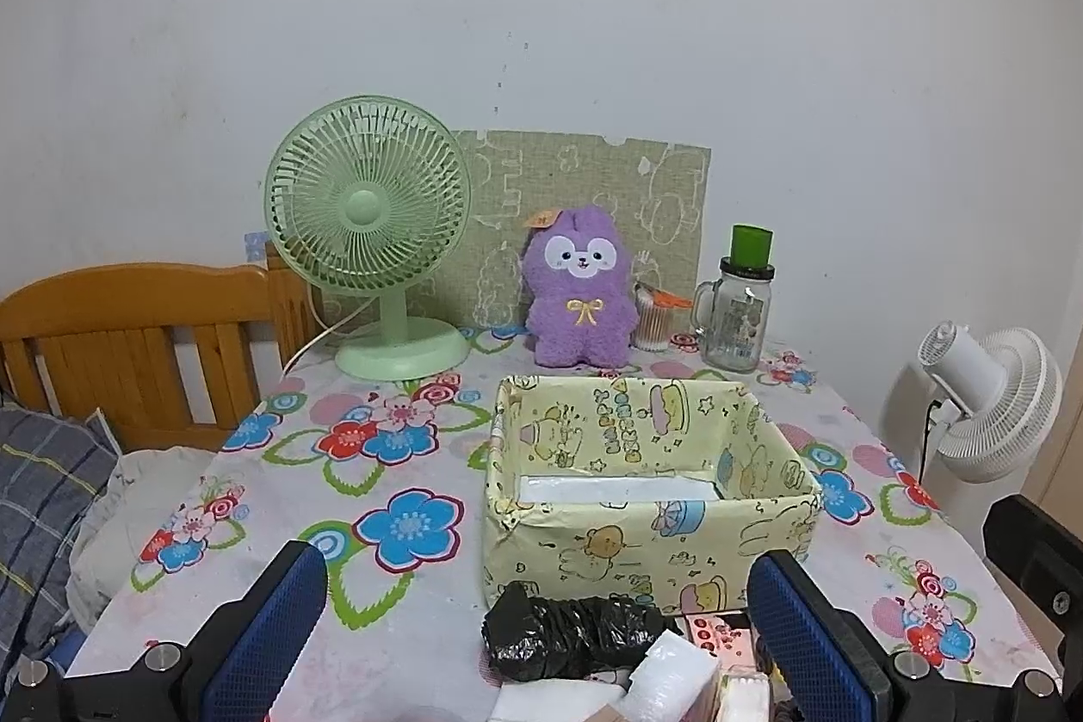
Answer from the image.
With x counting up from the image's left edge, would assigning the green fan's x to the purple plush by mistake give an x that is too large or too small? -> Too small.
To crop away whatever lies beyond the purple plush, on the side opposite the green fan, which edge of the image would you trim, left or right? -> Right.
